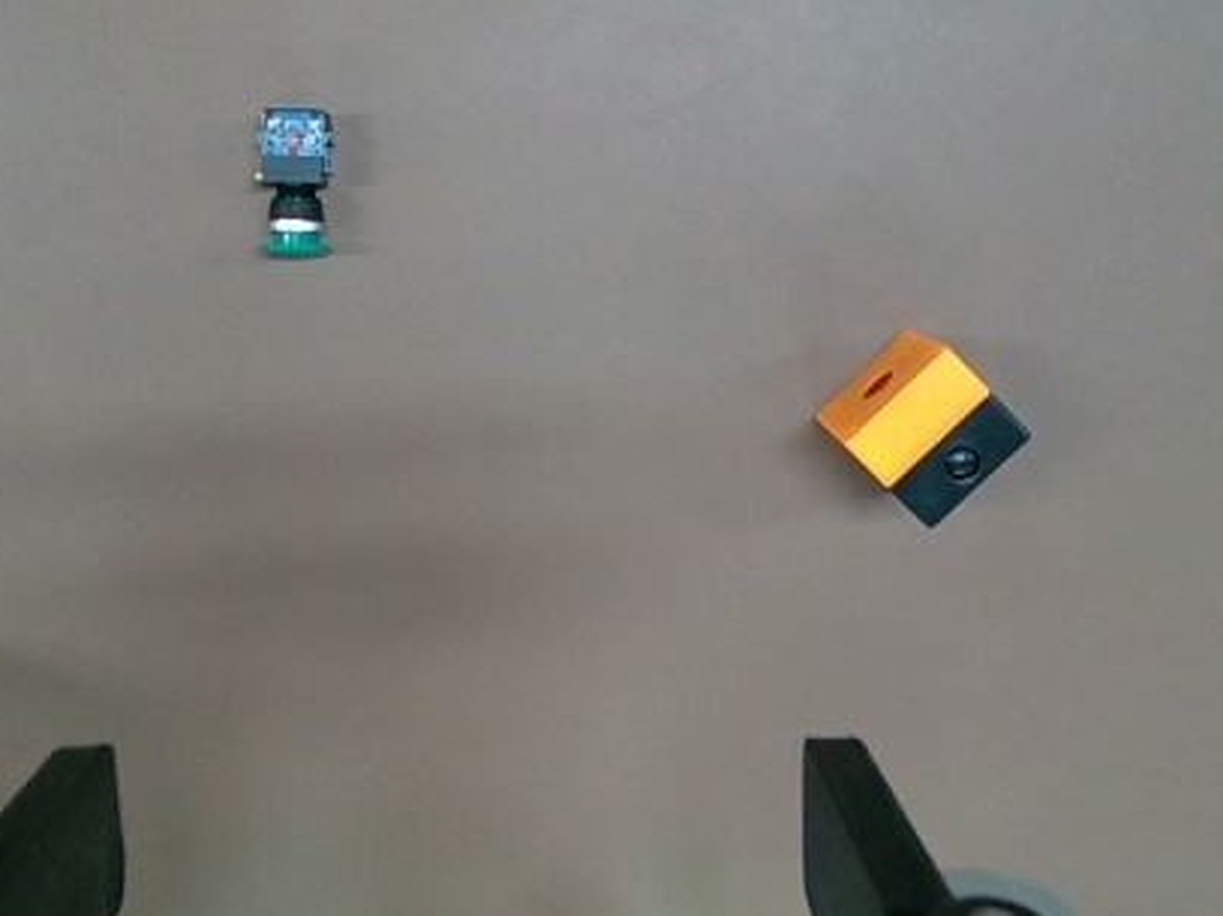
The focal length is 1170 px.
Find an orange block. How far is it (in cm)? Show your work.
Position in the image: (914, 388)
Edges: (854, 453), (954, 353)
Size in pixels = √((954 - 854)² + (453 - 353)²) = 141 px
Actual size ≈ 7.0 cm
Distance from the camera = focal length · actual size / size in pixels = 1170 · 7.0 / 141 = 58.1 cm
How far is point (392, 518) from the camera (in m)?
0.674
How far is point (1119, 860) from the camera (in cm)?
69.3
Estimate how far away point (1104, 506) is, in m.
0.664
